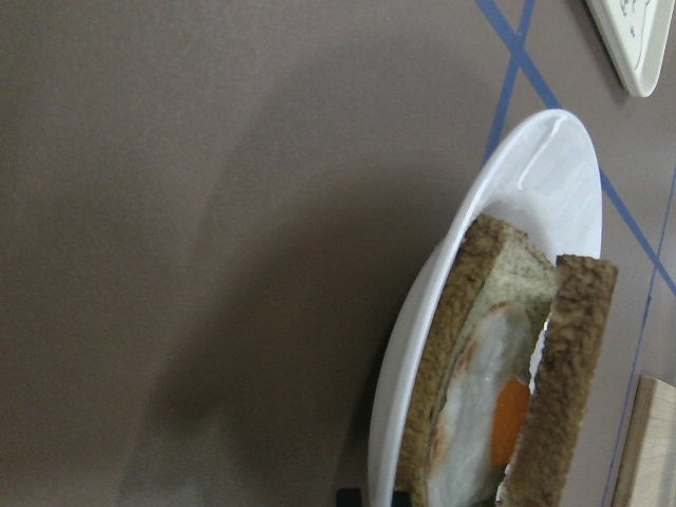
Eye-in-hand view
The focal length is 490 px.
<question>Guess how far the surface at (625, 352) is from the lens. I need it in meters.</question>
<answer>Approximately 0.458 m.</answer>
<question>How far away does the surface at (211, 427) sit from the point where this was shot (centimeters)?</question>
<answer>Depth: 14.0 cm.</answer>
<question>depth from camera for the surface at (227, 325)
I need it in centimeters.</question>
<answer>Maybe 14.0 cm.</answer>
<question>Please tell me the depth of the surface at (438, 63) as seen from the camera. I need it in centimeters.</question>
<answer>I'd estimate 19.3 cm.</answer>
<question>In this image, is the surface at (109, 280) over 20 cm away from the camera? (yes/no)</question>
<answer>No</answer>
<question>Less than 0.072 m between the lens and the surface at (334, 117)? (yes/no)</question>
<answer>No</answer>
